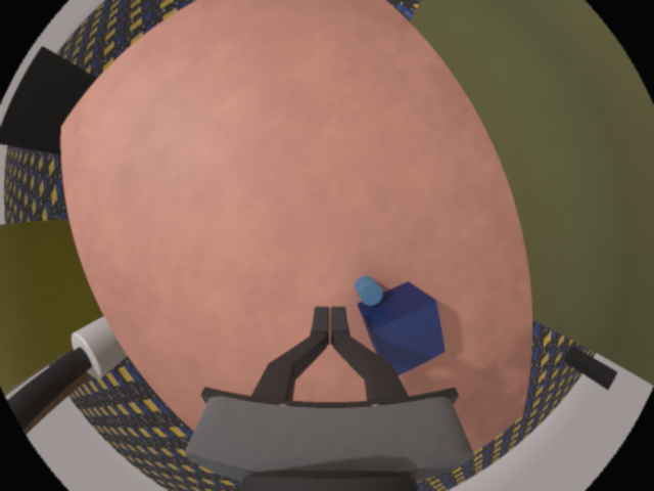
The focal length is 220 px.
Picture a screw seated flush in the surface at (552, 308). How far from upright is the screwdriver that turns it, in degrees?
90 degrees

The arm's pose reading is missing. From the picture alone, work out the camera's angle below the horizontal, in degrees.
82 degrees

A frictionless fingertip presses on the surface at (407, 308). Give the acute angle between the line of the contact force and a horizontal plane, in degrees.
1 degree

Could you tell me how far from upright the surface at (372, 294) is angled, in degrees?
90 degrees

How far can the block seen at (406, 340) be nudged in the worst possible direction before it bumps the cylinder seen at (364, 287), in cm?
0.5 centimetres

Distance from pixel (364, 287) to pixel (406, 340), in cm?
5.4 centimetres

